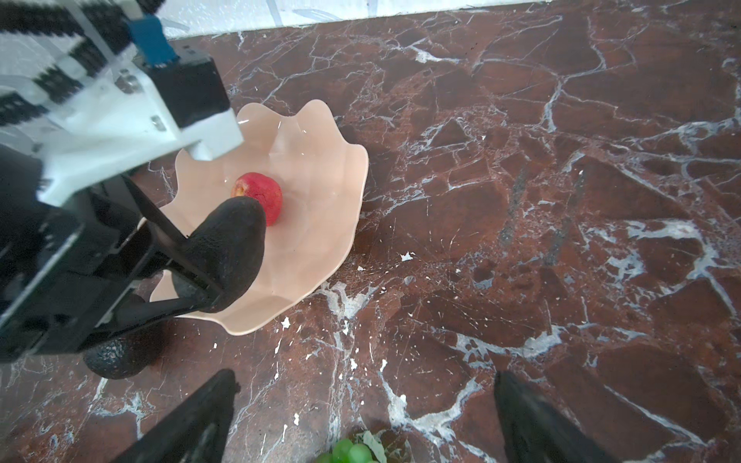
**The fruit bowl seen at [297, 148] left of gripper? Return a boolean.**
True

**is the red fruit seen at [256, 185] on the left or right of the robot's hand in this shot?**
Left

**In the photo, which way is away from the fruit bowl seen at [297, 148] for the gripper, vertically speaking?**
Down

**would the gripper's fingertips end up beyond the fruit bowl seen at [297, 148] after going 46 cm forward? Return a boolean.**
True

